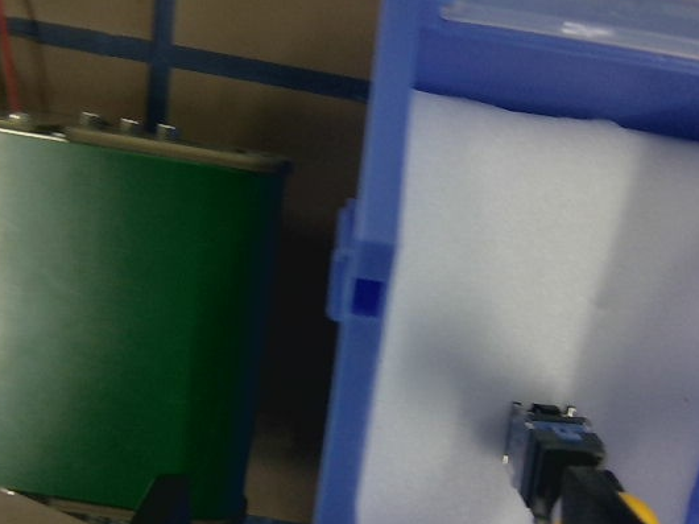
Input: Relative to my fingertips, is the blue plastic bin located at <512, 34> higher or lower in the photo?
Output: higher
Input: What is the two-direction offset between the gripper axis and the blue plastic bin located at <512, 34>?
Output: 5.3 cm right, 13.0 cm up
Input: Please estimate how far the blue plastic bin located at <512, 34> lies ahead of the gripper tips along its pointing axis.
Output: 6.8 cm
